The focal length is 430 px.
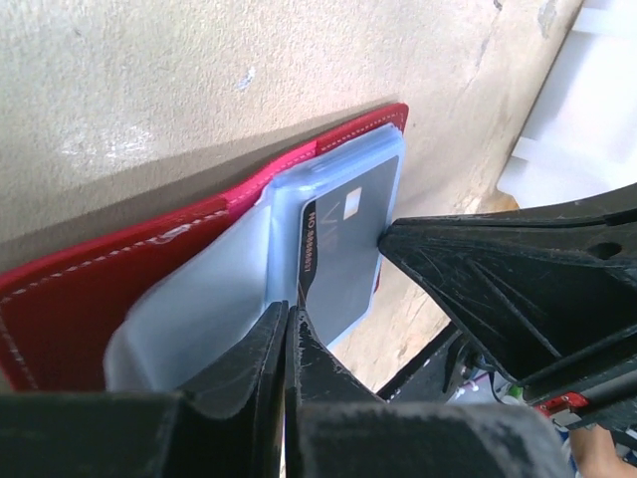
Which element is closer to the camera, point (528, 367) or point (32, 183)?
point (32, 183)

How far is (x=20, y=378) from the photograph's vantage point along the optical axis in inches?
3.90

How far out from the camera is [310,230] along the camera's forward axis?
0.14 meters

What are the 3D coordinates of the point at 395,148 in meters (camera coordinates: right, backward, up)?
(0.029, -0.163, 0.034)

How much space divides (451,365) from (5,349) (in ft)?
1.28

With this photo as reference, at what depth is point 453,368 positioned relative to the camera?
419mm

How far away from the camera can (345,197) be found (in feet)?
0.49

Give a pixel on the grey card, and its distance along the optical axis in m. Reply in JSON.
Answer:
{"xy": [350, 249], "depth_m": 0.168}

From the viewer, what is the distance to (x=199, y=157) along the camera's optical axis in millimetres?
119

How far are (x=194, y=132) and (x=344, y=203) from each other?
0.06m

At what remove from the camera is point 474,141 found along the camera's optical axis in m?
0.26

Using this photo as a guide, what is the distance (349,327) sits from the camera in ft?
0.64

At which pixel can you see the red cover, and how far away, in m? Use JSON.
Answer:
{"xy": [82, 299], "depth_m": 0.102}

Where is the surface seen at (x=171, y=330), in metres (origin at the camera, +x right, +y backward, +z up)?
(-0.041, -0.119, -0.026)

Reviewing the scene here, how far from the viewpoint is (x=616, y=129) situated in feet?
0.90

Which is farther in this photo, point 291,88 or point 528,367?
point 528,367

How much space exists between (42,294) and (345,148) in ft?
0.33

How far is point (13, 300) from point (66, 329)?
0.01 m

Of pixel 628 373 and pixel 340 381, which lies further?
pixel 628 373
